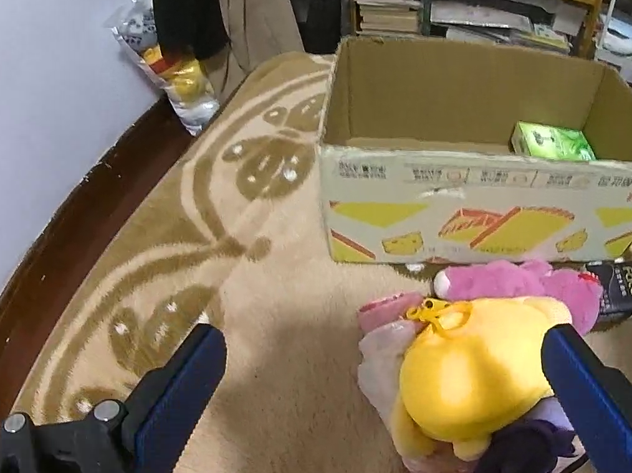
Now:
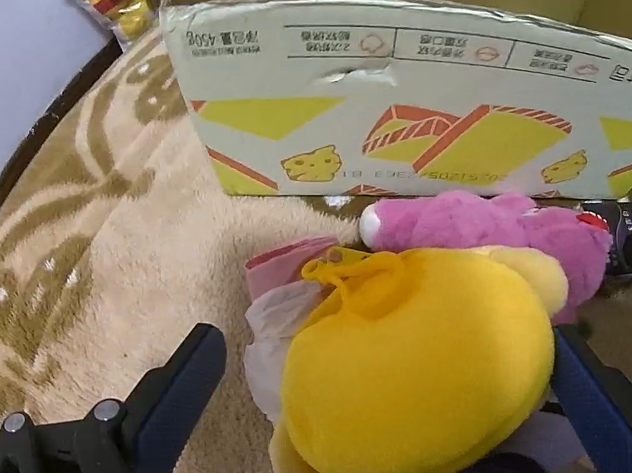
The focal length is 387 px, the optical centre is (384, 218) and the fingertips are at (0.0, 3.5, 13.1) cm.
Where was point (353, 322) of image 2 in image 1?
[444, 344]
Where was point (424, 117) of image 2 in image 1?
[480, 215]
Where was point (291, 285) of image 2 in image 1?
[394, 323]
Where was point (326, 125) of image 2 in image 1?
[417, 219]
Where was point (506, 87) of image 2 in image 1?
[531, 196]
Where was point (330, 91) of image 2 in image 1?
[424, 200]
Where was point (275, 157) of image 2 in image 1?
[379, 238]
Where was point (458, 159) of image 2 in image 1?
[499, 239]
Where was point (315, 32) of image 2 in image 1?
[421, 169]
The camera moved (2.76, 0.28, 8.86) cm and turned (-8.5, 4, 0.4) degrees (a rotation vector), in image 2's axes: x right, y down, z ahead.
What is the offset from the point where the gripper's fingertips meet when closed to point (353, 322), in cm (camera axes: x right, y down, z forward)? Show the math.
Match in image 1: (444, 344)
Lens distortion: too large to triangulate
Depth by eye ≈ 11.6 cm
Right of the camera = (x − centre x) × depth / focal length = (353 − 384) × 11.6 / 387 = -0.9 cm
Down from the camera = (y − centre y) × depth / focal length = (322 − 218) × 11.6 / 387 = 3.1 cm
From the fingertips = (right, down, depth) − fingertips = (-0.9, 3.1, 11.6) − (0.0, 3.5, 13.1) = (-0.9, -0.4, -1.5) cm
Between the fingers? yes
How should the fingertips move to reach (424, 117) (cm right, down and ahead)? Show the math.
Match in image 1: (480, 215)
Lens distortion: too large to triangulate
Depth by eye ≈ 14.9 cm
Right of the camera = (x − centre x) × depth / focal length = (424 − 384) × 14.9 / 387 = 1.5 cm
Down from the camera = (y − centre y) × depth / focal length = (117 − 218) × 14.9 / 387 = -3.9 cm
From the fingertips = (right, down, depth) − fingertips = (1.5, -3.9, 14.9) − (0.0, 3.5, 13.1) = (1.5, -7.4, 1.8) cm
Between the fingers? no
